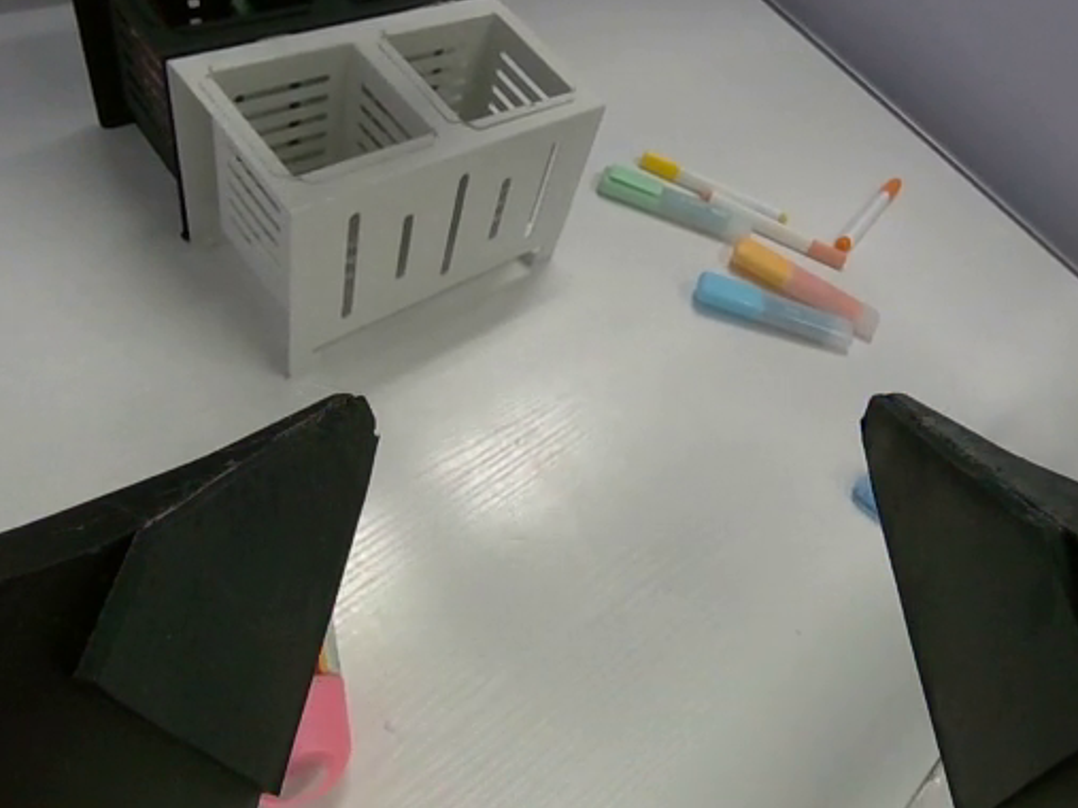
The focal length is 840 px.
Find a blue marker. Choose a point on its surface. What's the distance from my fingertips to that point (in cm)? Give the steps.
Where the fingertips would meet: at (615, 409), depth ≈ 14.9 cm
Blue marker: at (719, 294), depth ≈ 56.6 cm
Forward = object depth - fingertip depth = 56.6 - 14.9 = 41.7 cm
Right of the fingertips ≈ 5.4 cm
Down from the fingertips ≈ -3.2 cm
Total distance = √(forward² + right² + down²) = √(41.7² + 5.4² + (-3.2)²) = 42.2 cm
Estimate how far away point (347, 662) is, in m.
0.370
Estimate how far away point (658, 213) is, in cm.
61.3
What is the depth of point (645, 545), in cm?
45.2
